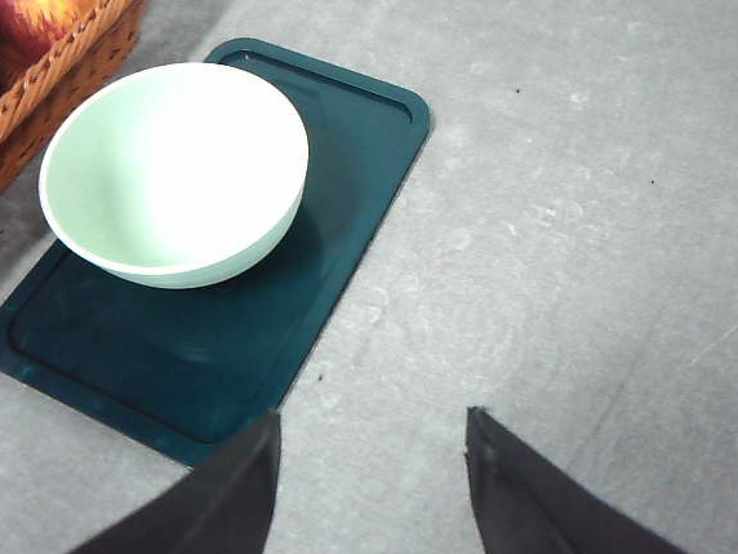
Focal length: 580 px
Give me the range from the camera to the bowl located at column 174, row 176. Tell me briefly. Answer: The bowl located at column 174, row 176 sits 0.345 m from the camera.
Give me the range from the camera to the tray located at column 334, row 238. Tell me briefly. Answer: The tray located at column 334, row 238 sits 0.346 m from the camera.
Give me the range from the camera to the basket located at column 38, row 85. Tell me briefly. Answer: The basket located at column 38, row 85 sits 0.327 m from the camera.
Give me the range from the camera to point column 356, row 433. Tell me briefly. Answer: Point column 356, row 433 sits 0.297 m from the camera.
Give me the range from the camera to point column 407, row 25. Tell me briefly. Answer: Point column 407, row 25 sits 0.436 m from the camera.
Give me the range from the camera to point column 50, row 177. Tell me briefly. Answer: Point column 50, row 177 sits 0.287 m from the camera.
